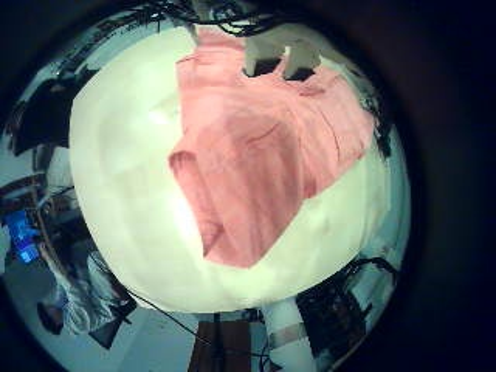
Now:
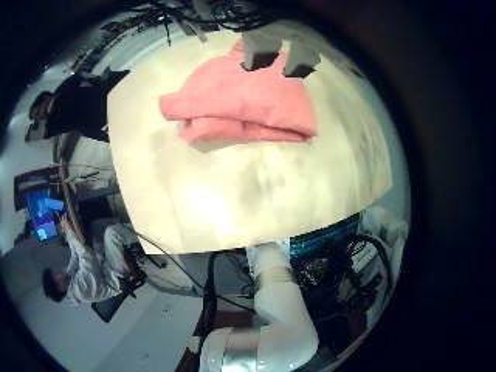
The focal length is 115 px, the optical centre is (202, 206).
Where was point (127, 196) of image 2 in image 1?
[104, 249]
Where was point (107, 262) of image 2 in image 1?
[95, 291]
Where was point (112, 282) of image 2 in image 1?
[103, 310]
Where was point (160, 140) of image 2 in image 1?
[138, 183]
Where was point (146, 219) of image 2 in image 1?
[134, 279]
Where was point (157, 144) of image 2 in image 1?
[134, 190]
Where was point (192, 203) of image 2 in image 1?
[198, 275]
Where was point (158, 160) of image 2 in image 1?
[139, 215]
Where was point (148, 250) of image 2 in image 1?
[141, 303]
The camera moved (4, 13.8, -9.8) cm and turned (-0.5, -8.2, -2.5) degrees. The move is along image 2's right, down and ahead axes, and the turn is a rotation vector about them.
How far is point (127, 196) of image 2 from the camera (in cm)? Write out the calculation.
Match in image 1: (104, 249)
Lens distortion: too large to triangulate
Depth by eye ≈ 36.9 cm
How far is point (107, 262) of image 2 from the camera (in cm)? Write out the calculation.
Match in image 1: (95, 291)
Lens distortion: too large to triangulate
Depth by eye ≈ 78.5 cm
